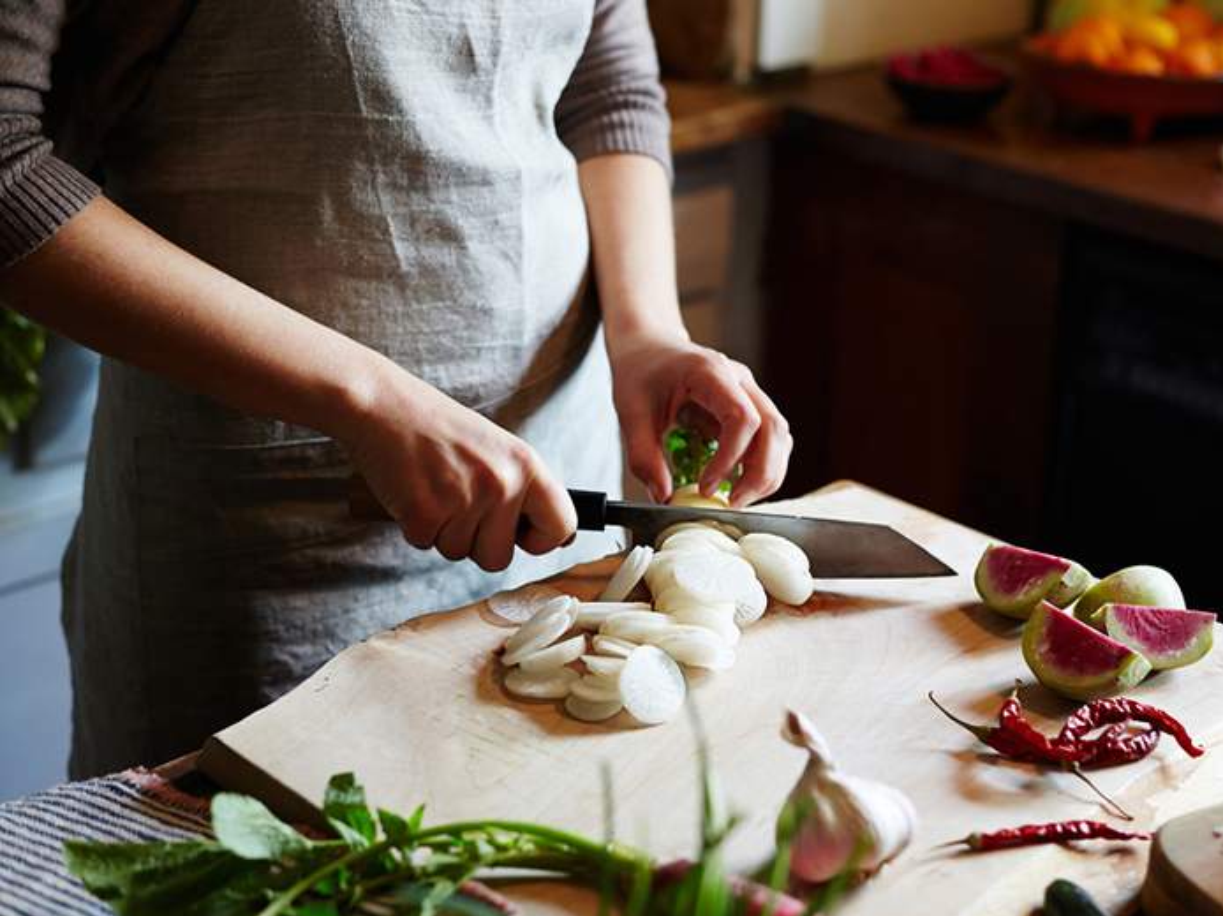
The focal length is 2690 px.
1. The dried red chili pepper seen at column 1045, row 835 — how long is it?
It's 10 cm long.
2. Depth of the dried red chili pepper seen at column 1045, row 835 from the viewer?
Around 131 cm.
3. Figure out whether the chopped vegetable pile or the red bowl seen at column 1156, row 90 is nearer the camera.
The chopped vegetable pile is closer.
4. What is the true 3D distance from the chopped vegetable pile seen at column 642, row 631 to the red bowl seen at column 1156, row 90?
~125 cm
5. How far does the chopped vegetable pile extend at its longest?
Around 18 cm, longest side.
